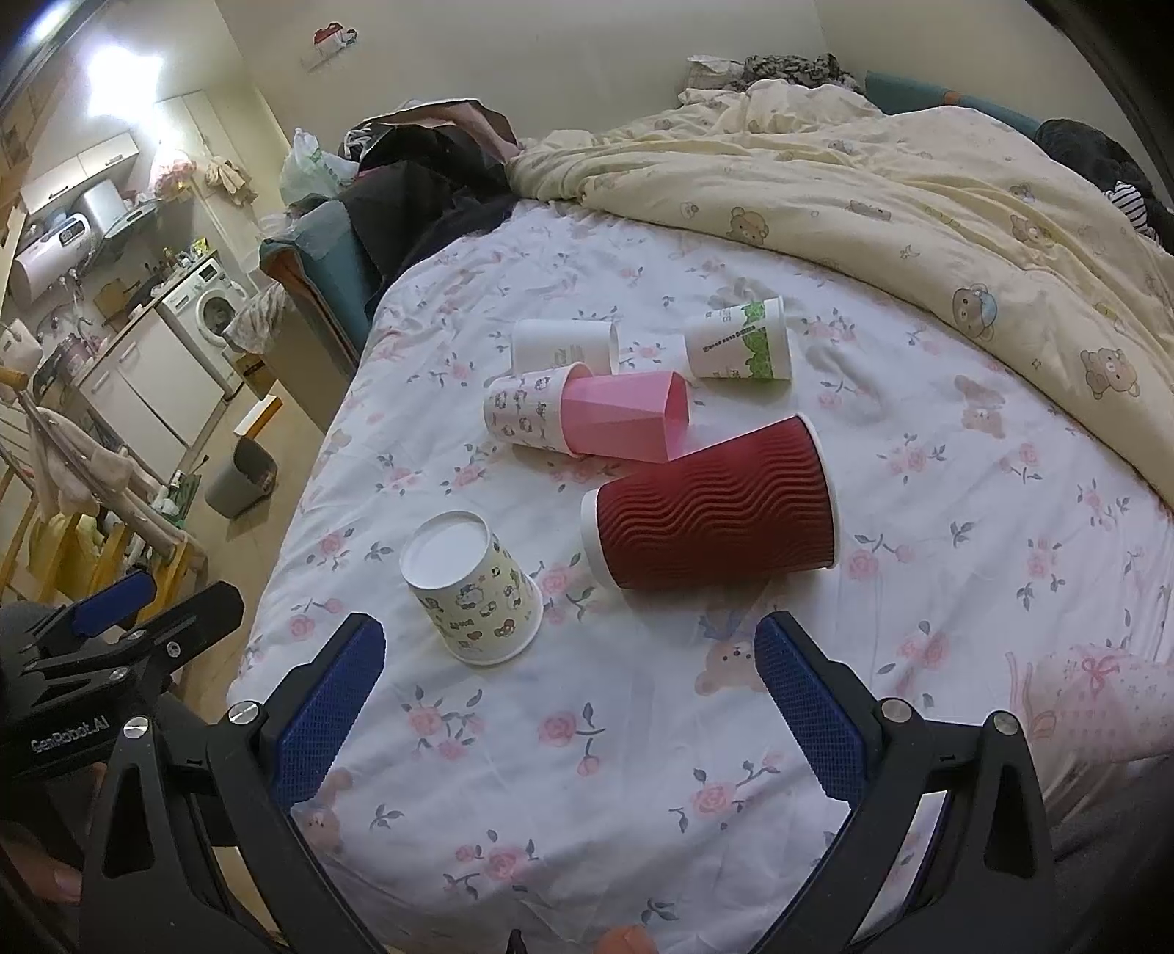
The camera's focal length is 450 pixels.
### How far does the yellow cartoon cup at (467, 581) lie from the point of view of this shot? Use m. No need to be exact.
0.22

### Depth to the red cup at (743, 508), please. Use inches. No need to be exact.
8

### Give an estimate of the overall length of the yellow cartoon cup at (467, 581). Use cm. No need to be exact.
9

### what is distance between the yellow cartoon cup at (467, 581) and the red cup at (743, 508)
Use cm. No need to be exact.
14

